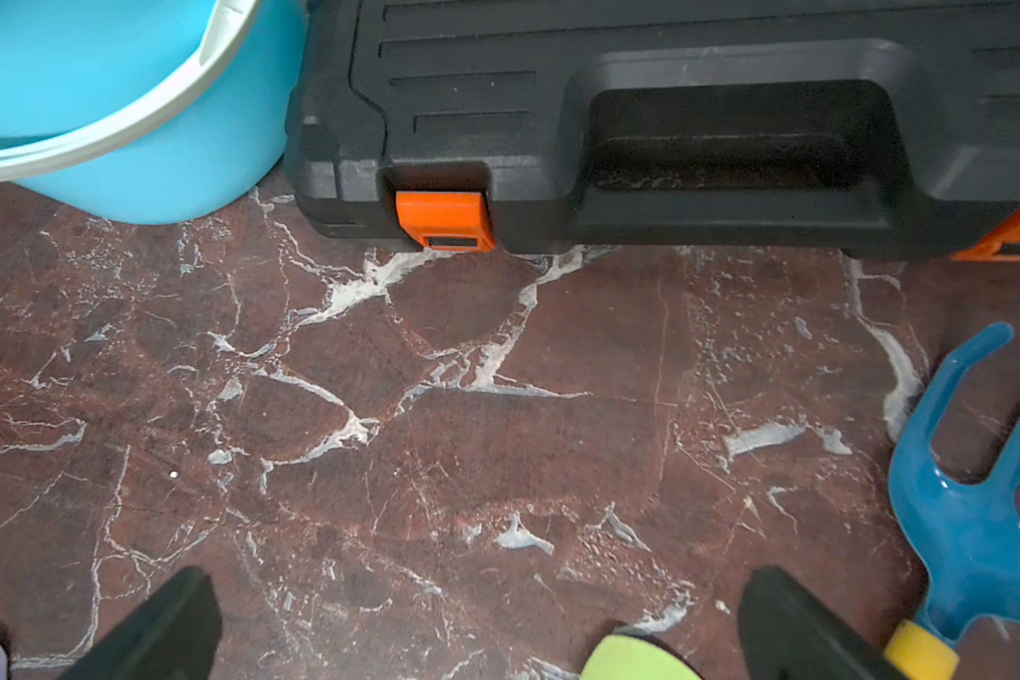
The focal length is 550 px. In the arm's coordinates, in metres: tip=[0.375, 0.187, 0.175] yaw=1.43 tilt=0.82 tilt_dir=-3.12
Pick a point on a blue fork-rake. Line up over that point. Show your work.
Blue fork-rake: at (1000, 572)
Spot straight below the gripper: (540, 533)
Error right in the image ≈ 0.172 m
Error up in the image ≈ -0.010 m
Image right, in the arm's axes = (cos(yaw), sin(yaw)) = (cos(1.43), sin(1.43)) = (0.140, 0.990)
Image up, in the arm's axes = (-sin(yaw), cos(yaw)) = (-0.990, 0.140)
Move = error right × image right + error up × image up = 0.172 × (0.140, 0.990) + (-0.010) × (-0.990, 0.140) = (0.034, 0.169) m
New position = tip + move = (0.375, 0.187) + (0.034, 0.169) = (0.409, 0.356) m
Distance to move = √(0.034² + 0.169²) = 0.172 m
Lined up already (within 0.02 m)? 0.172 ≥ 0.02, so no
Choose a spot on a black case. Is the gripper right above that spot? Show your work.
Black case: at (811, 24)
Spot straight below the gripper: (540, 533)
Error right in the image ≈ 0.110 m
Error up in the image ≈ 0.166 m
Image right, in the arm's axes = (cos(yaw), sin(yaw)) = (cos(1.43), sin(1.43)) = (0.140, 0.990)
Image up, in the arm's axes = (-sin(yaw), cos(yaw)) = (-0.990, 0.140)
Move = error right × image right + error up × image up = 0.110 × (0.140, 0.990) + 0.166 × (-0.990, 0.140) = (-0.149, 0.132) m
New position = tip + move = (0.375, 0.187) + (-0.149, 0.132) = (0.226, 0.319) m
Distance to move = √((-0.149)² + 0.132²) = 0.199 m
Lined up (within 0.02 m)? 0.199 ≥ 0.02, so no
